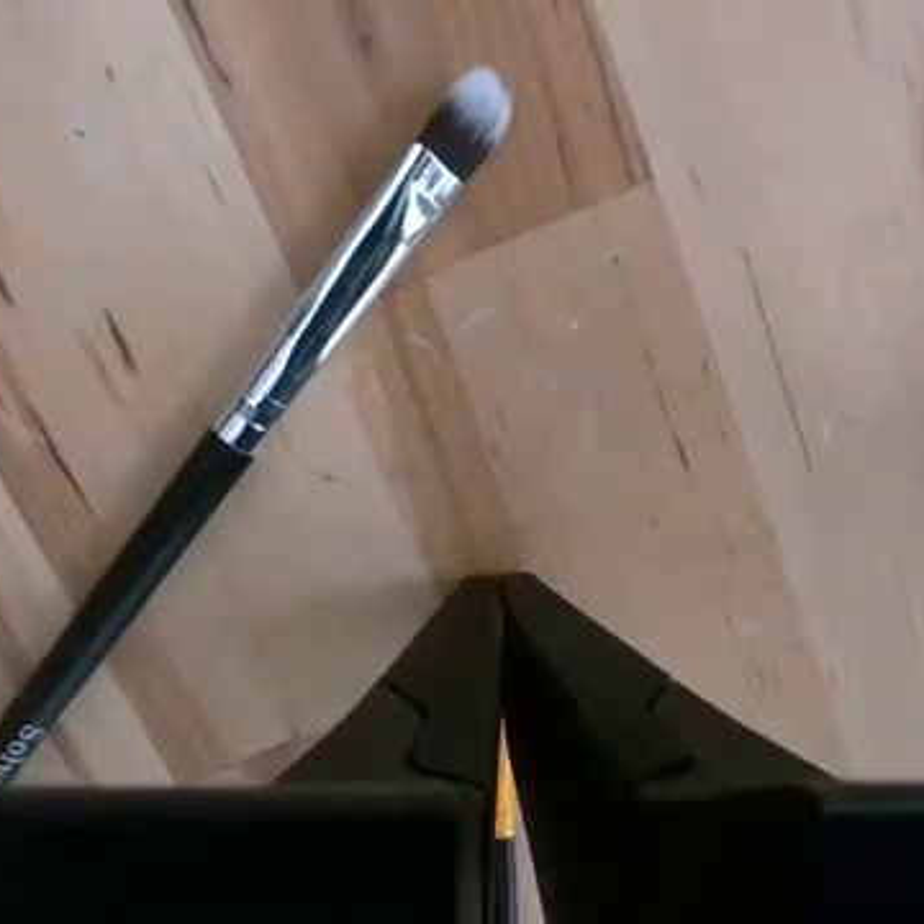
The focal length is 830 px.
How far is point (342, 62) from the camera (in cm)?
8.7
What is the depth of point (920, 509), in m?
0.104
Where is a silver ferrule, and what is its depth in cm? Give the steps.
Location: (422, 188)
Endpoints: (228, 446), (440, 162)
Size in pixels = sqrt((440 - 228)^2 + (446 - 162)^2) = 354 px
Physical size ≈ 4.0 cm
Distance from the camera = focal length * physical size / size in pixels = 830 * 4.0 / 354 = 9.4 cm
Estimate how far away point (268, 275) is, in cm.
9.3
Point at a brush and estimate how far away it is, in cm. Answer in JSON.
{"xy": [460, 137], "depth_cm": 8.9}
